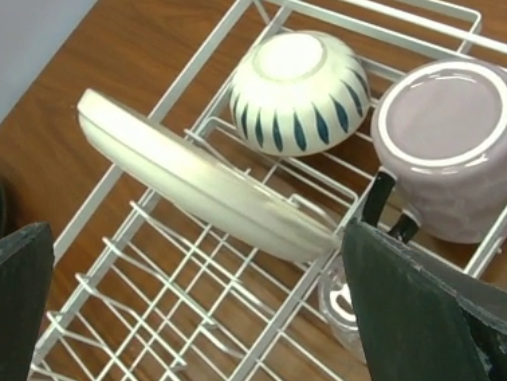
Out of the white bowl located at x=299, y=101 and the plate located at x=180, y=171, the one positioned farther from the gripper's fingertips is the white bowl.
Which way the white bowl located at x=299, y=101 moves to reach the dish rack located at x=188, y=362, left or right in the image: left.
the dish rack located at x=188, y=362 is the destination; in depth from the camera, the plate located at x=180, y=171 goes farther
